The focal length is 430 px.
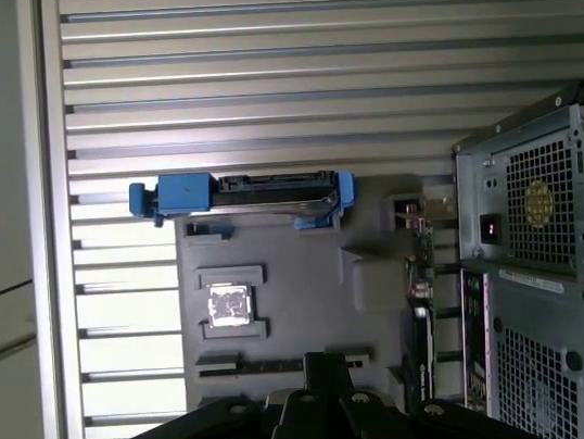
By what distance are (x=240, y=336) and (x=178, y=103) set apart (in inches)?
8.23

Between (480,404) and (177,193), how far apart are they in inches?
11.36

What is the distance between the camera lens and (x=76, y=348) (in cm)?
37.4

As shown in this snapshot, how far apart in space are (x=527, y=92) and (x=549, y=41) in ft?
0.16

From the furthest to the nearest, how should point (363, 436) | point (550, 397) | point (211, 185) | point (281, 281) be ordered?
point (281, 281) > point (550, 397) > point (211, 185) > point (363, 436)

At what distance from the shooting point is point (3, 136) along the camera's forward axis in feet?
3.98

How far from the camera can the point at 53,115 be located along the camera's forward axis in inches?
14.91

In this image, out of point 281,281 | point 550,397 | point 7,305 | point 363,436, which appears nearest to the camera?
point 363,436

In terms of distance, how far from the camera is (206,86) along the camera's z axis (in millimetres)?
380

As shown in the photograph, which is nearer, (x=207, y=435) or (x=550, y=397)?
(x=207, y=435)

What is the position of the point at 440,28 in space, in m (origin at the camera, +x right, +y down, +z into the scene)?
(0.131, -0.168, 0.381)

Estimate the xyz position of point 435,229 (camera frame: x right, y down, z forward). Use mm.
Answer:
(127, 9, 377)

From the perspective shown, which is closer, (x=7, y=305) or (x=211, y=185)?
(x=211, y=185)

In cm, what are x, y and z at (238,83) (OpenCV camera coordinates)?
(-4.7, -11.9, 38.0)

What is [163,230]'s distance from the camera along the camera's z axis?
377mm

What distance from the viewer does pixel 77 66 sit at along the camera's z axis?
38.3 cm

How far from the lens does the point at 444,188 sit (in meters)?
0.38

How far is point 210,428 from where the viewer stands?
0.317ft

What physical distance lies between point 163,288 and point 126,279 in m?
0.03

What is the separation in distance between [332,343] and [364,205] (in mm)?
122

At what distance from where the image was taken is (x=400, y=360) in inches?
14.45

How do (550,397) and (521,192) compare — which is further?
(521,192)

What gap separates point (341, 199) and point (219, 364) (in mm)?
201
